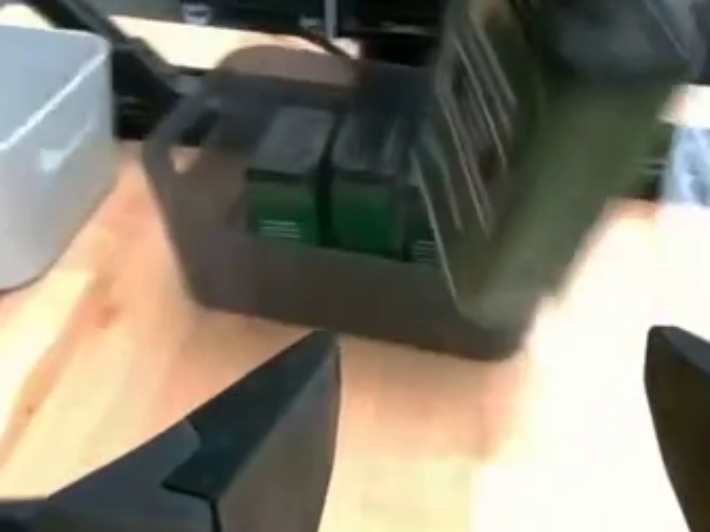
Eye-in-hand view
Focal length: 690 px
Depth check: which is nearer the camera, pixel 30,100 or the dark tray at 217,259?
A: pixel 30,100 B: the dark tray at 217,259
B
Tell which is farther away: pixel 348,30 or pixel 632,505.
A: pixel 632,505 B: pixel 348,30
B
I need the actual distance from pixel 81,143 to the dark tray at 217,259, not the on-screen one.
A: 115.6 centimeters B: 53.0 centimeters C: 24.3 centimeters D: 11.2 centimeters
D
